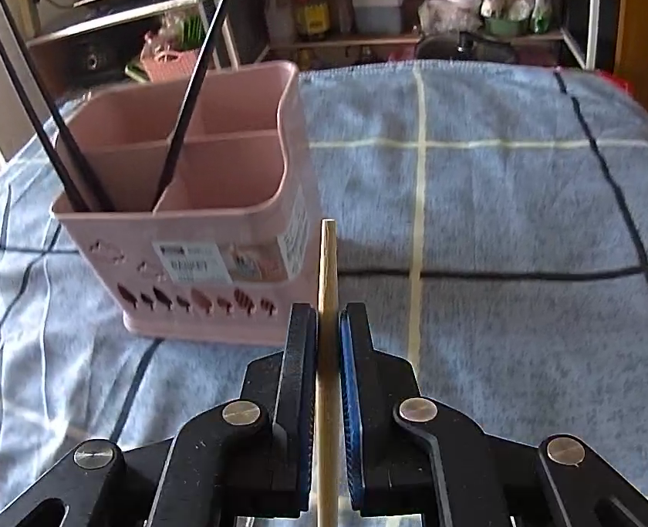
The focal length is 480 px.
Query: Does the point at (624, 21) sit beyond the 180 centimetres mark from the camera?
Result: No.
Query: Does the point at (567, 95) sit beyond the 90 centimetres mark from the camera?
Result: No.
Query: Does the point at (126, 65) sit beyond the 60 centimetres mark from the camera?
Result: Yes.
